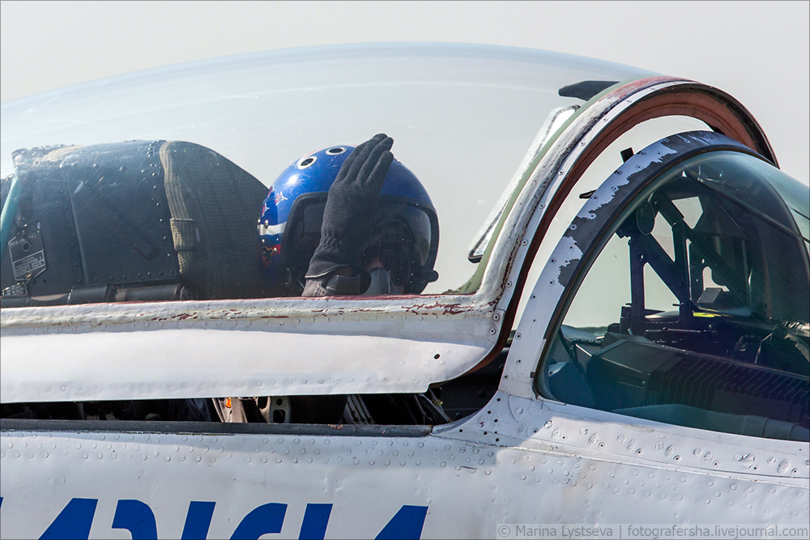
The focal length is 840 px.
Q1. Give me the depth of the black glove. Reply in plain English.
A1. From the viewpoint of this photo, the black glove is 122 cm away.

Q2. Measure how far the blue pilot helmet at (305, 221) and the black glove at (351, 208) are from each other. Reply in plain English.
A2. As the crow flies, the blue pilot helmet at (305, 221) to the black glove at (351, 208) is 7 cm.

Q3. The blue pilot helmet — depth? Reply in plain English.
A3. The blue pilot helmet is at a depth of 123 cm.

